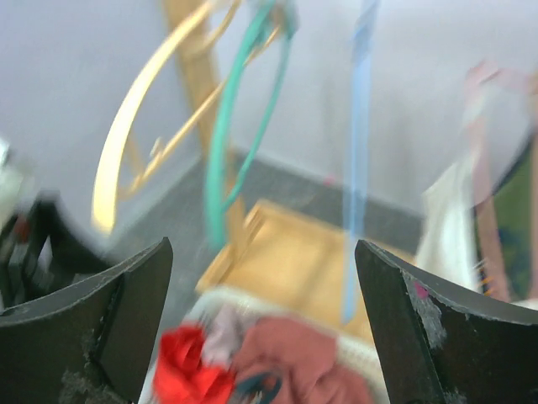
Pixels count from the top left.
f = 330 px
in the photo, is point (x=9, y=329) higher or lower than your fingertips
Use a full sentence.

In the photo, point (x=9, y=329) appears lower than the fingertips.

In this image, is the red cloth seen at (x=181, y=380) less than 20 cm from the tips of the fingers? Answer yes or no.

No.

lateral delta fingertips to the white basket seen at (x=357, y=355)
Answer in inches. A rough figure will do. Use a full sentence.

Relative to the jaws, the side-to-side position of the white basket seen at (x=357, y=355) is 5 in right.

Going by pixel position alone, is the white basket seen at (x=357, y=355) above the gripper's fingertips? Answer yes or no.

No.

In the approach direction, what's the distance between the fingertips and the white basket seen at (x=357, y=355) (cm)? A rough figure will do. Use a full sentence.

Along the gripper's pointing direction, the white basket seen at (x=357, y=355) lies ahead of the fingertips by 6 cm.

